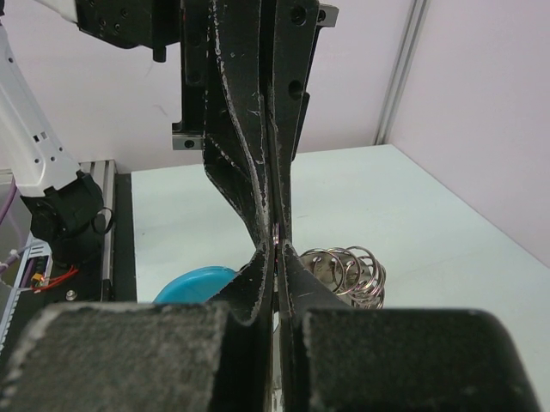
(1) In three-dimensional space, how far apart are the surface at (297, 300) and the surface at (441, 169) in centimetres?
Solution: 83 cm
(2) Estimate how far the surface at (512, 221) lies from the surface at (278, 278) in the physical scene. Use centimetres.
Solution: 73 cm
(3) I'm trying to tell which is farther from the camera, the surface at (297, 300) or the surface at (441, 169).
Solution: the surface at (441, 169)
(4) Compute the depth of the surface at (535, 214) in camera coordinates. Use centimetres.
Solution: 62 cm
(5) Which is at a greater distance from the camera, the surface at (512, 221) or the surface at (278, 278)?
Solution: the surface at (512, 221)
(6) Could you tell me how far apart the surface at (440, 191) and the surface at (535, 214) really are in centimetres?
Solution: 20 cm
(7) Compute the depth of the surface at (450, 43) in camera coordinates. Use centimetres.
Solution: 73 cm
